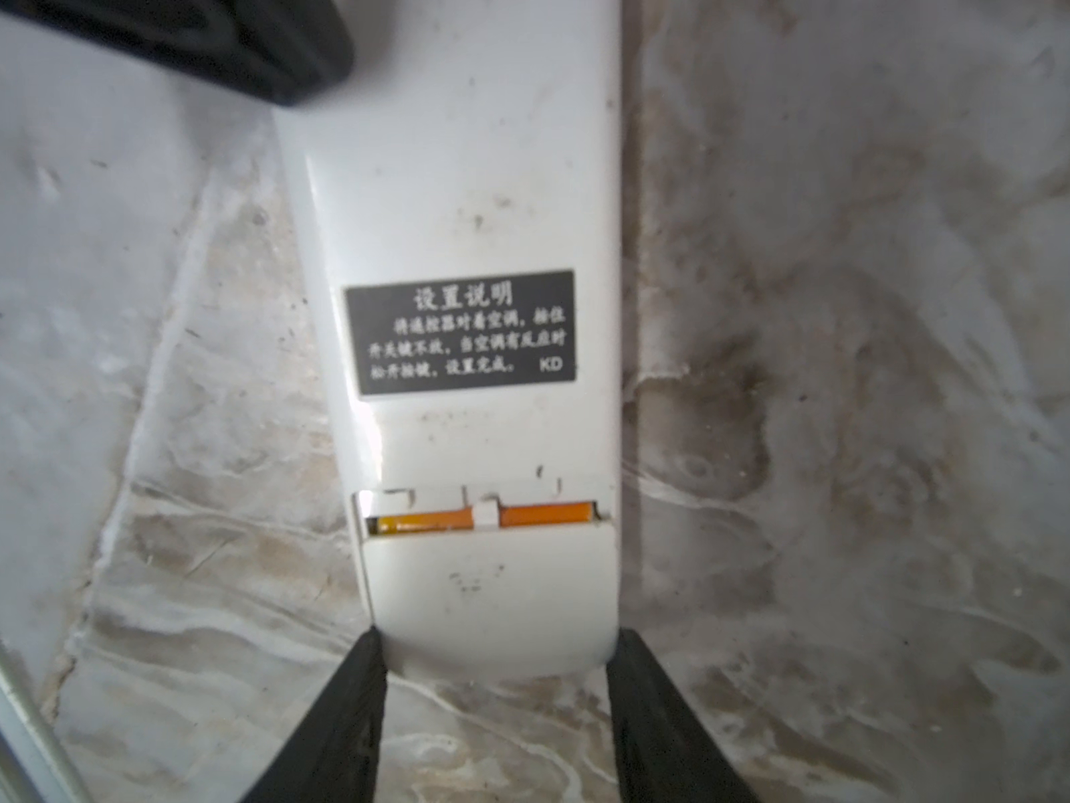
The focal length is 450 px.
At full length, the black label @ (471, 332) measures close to 36 mm.
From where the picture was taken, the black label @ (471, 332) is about 73 mm away.
